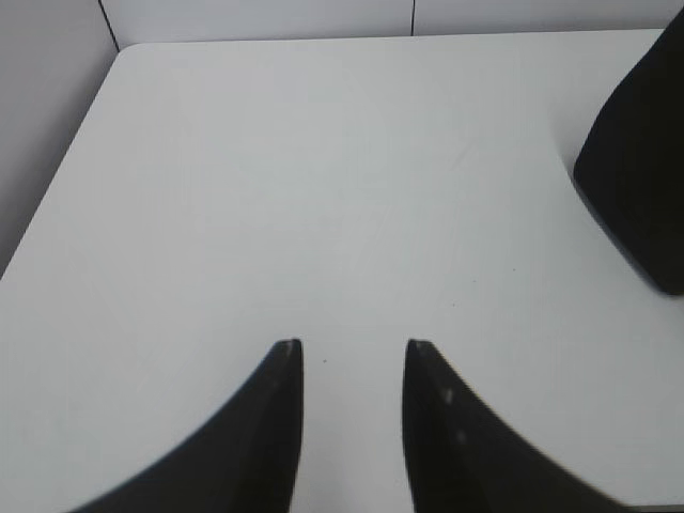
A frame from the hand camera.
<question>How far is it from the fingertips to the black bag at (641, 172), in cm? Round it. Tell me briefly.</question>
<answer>41 cm, roughly.</answer>
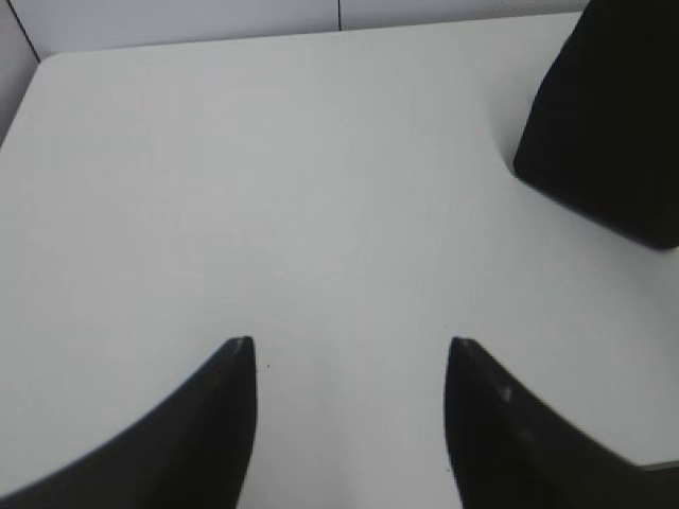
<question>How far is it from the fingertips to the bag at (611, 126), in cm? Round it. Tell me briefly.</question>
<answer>39 cm, roughly.</answer>
